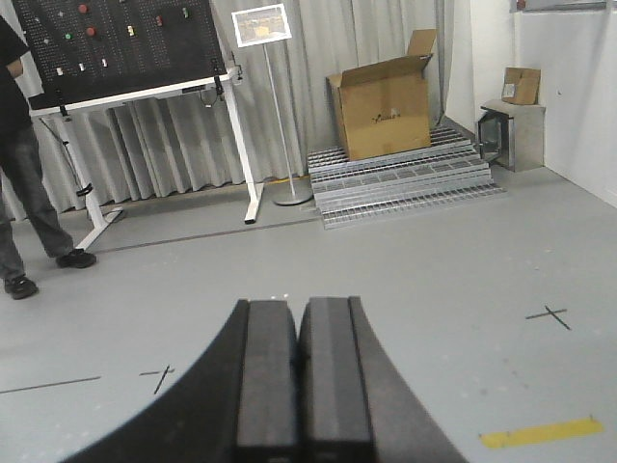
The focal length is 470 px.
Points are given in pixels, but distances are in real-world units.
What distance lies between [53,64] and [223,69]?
35.04 inches

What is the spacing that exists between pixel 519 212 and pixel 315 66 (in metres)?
1.699

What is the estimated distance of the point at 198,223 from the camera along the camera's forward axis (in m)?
2.959

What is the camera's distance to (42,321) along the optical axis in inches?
84.76

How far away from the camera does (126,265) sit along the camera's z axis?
8.395ft

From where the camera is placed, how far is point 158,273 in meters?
2.398

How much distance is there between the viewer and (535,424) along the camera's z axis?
119.6cm

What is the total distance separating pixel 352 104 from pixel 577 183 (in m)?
1.260

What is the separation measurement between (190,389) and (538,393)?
144.5cm

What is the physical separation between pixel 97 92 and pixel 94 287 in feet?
3.438

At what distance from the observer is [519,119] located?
2721 mm

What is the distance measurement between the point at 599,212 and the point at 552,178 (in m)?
0.496

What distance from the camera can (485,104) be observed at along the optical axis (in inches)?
118.06

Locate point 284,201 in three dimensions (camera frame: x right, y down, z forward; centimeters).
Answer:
(-7.8, -6.2, 302.5)

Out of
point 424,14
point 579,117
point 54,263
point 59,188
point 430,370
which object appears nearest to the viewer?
point 430,370

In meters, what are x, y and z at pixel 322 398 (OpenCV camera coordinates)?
(0.005, 0.035, 0.089)

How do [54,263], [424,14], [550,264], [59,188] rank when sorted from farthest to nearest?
[59,188]
[424,14]
[54,263]
[550,264]

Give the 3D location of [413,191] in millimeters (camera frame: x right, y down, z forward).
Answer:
(650, -109, 2670)

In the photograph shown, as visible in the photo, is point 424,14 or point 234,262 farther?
point 424,14

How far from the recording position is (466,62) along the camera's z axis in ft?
10.486

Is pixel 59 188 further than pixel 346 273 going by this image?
Yes

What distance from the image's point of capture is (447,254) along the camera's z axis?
2060mm

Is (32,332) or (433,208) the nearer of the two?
(32,332)
